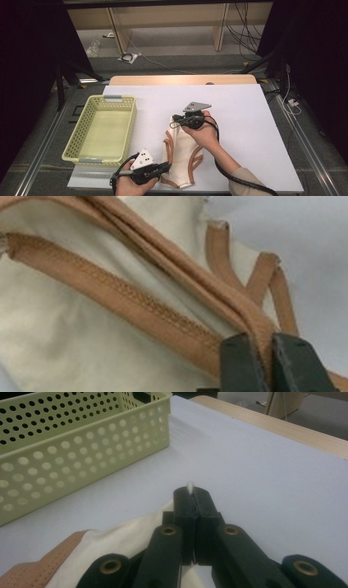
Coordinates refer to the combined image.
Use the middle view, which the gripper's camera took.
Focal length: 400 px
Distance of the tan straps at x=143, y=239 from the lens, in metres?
It's roughly 0.139 metres from the lens.

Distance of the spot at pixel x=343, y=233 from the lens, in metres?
It's roughly 0.285 metres from the lens.

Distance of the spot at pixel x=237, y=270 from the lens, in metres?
It's roughly 0.237 metres from the lens.

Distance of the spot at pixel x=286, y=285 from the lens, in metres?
It's roughly 0.232 metres from the lens.

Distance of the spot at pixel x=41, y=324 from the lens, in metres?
It's roughly 0.189 metres from the lens.

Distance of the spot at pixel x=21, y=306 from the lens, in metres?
It's roughly 0.196 metres from the lens.

